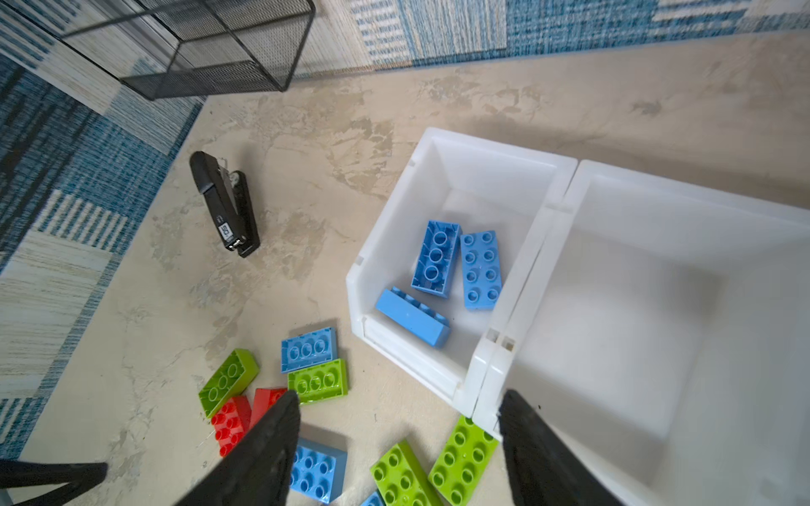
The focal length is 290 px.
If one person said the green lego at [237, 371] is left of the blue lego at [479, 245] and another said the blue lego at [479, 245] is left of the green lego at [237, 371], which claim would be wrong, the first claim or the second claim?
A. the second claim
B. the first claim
A
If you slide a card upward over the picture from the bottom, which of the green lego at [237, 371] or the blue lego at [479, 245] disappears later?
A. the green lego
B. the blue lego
B
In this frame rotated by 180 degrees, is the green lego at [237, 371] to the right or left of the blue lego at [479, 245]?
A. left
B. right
B
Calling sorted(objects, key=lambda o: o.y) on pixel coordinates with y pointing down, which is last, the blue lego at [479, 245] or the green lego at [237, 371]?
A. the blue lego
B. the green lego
B
